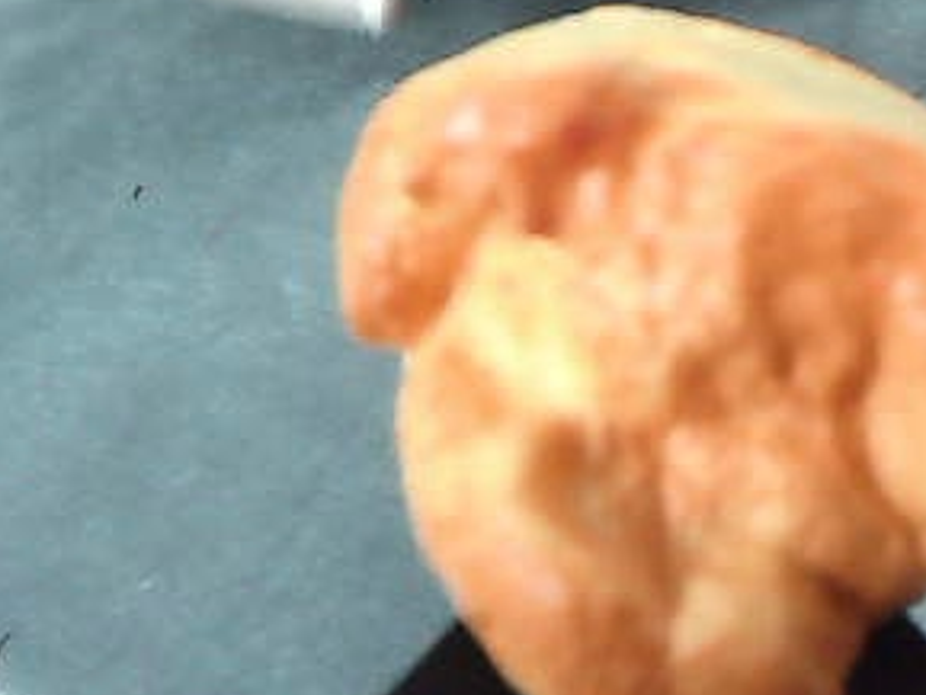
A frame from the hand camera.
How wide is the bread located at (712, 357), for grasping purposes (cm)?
That'd be about 4.4 cm.
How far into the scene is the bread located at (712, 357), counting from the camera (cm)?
The depth is 8.0 cm.
